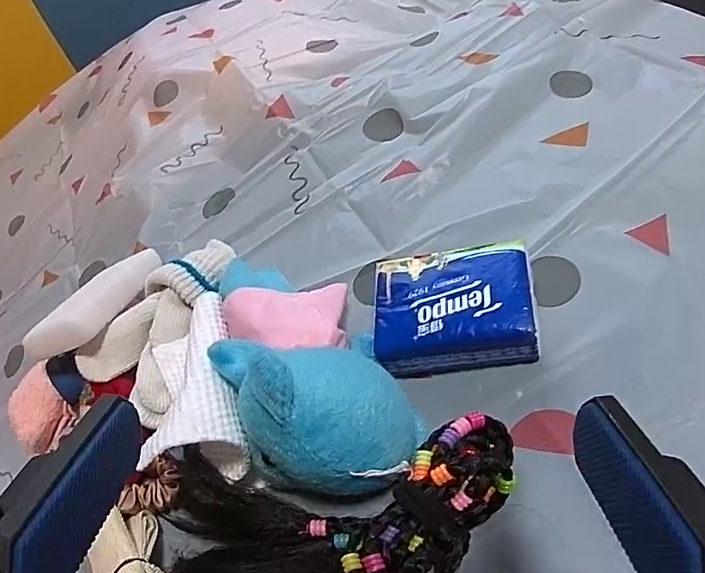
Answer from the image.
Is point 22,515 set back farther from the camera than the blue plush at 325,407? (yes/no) No
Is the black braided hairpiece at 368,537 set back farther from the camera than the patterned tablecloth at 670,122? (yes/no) No
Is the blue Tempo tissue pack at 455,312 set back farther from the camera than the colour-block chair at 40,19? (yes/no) No
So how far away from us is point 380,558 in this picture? 16.5cm
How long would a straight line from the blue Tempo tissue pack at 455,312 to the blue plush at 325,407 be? 7.6cm
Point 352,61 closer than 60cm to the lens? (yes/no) Yes
